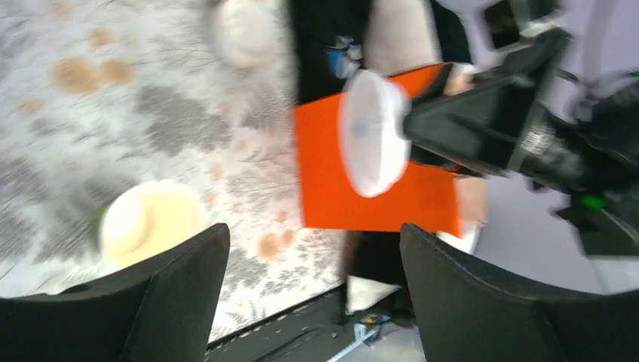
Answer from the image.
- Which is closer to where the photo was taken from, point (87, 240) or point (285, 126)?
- Point (87, 240), it seems.
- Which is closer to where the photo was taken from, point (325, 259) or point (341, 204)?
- Point (341, 204), it seems.
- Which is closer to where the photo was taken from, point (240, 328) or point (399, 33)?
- Point (240, 328), it seems.
